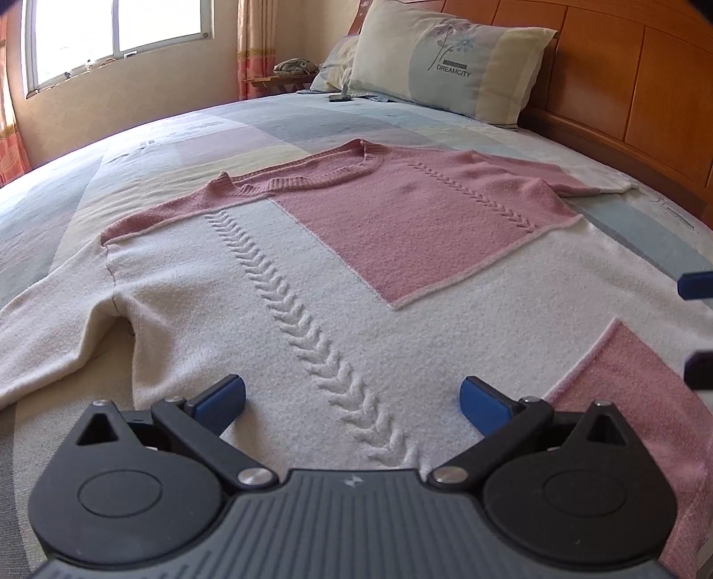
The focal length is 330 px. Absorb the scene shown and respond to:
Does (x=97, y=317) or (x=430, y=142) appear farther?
(x=430, y=142)

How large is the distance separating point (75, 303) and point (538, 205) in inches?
17.83

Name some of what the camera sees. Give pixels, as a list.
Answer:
- wooden headboard (624, 80)

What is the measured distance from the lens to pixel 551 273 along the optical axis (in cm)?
22.8

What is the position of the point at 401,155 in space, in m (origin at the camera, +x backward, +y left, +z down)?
(-0.422, -0.066, -0.200)

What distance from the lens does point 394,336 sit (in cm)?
17.9

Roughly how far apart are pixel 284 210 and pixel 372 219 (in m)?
0.08

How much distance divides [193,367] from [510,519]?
0.520 ft

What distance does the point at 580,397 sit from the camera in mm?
143

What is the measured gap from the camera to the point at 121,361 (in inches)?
6.20

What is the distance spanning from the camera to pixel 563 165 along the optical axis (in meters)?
0.50

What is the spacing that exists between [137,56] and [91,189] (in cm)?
204.2

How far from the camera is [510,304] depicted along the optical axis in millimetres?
200

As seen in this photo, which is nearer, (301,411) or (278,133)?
(301,411)

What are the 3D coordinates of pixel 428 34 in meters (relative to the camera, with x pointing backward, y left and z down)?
(-0.730, -0.222, -0.789)

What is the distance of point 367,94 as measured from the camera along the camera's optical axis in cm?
104.5

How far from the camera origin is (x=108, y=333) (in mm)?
172

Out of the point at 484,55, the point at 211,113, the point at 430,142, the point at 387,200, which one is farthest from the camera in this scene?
the point at 211,113
